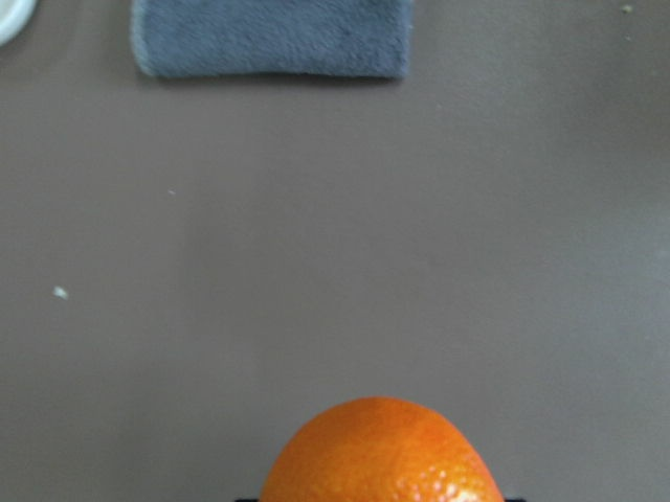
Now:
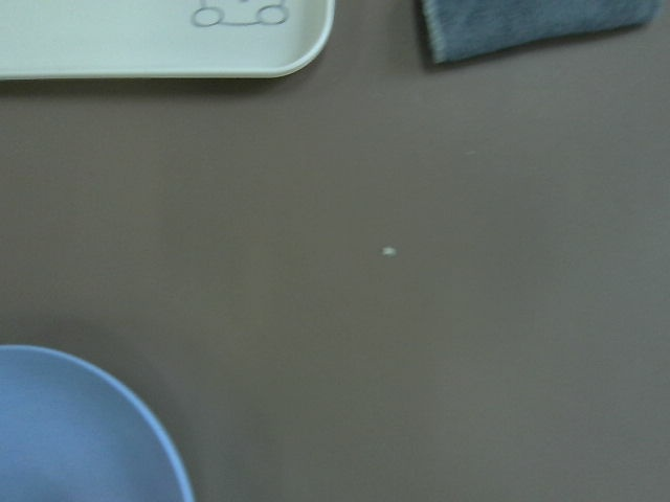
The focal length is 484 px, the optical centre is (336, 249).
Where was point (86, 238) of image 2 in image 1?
out of view
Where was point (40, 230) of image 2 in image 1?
out of view
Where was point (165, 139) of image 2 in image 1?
out of view
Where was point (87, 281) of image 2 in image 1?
out of view
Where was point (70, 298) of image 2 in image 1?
out of view
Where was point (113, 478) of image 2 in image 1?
out of view
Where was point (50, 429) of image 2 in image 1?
out of view
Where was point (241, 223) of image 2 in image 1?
out of view
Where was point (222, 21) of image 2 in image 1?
out of view
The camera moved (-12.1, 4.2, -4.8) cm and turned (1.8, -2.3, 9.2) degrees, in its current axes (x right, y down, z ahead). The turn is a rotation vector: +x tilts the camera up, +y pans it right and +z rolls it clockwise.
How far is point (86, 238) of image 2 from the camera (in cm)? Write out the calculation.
In image 1: out of view, so can't triangulate
Depth by eye ≈ 30.2 cm
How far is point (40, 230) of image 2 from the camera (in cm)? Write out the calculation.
In image 1: out of view, so can't triangulate
Depth by eye ≈ 30.7 cm
